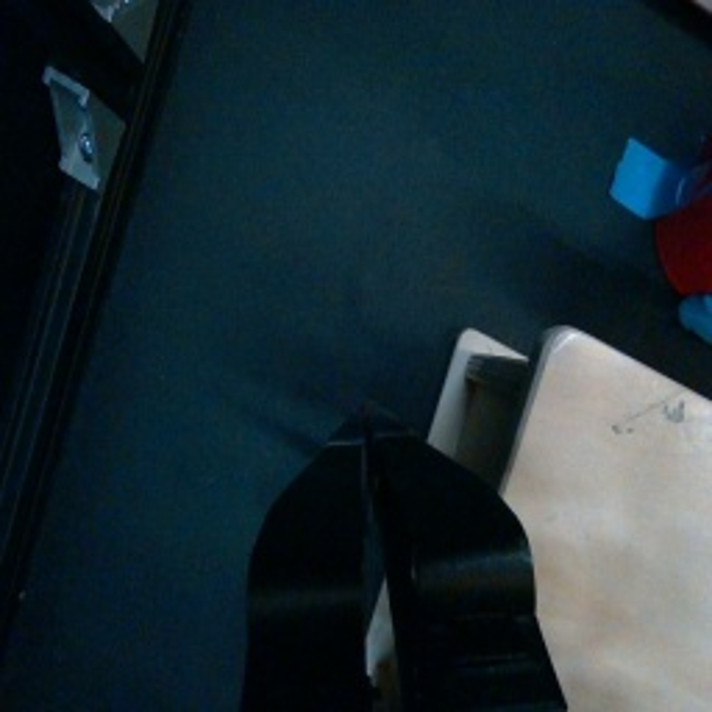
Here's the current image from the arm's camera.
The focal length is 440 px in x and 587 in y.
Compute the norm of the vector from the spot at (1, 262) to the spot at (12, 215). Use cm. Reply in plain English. I'd say 1.7 cm.
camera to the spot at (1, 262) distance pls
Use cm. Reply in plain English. Its depth is about 19.8 cm.
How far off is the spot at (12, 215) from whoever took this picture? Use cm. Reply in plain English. 19.7 cm.
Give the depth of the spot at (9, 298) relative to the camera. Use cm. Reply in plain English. Around 20.3 cm.
